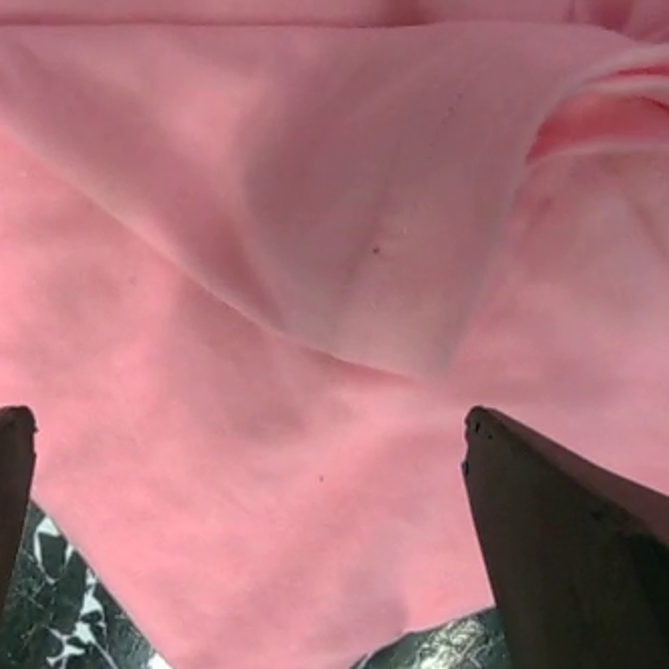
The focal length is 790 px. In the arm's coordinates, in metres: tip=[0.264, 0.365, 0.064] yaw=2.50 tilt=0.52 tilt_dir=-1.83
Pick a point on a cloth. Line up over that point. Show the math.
Cloth: pixel (252, 155)
Spot straight below the gripper: (278, 348)
Error right in the picture ~ -0.007 m
Error up in the picture ~ 0.044 m
Picture right, in the arm's axes = (cos(yaw), sin(yaw)) = (cos(2.50), sin(2.50)) = (-0.801, 0.598)
Picture up, in the arm's axes = (-sin(yaw), cos(yaw)) = (-0.598, -0.801)
Move = error right * picture right + error up * picture up = -0.007 * (-0.801, 0.598) + 0.044 * (-0.598, -0.801) = (-0.021, -0.039) m
Target = tip + move = (0.264, 0.365) + (-0.021, -0.039) = (0.243, 0.326) m
Distance to move = sqrt((-0.021)**2 + (-0.039)**2) = 0.044 m
Lined up before the move (within 0.02 m)? 0.044 >= 0.02, so no
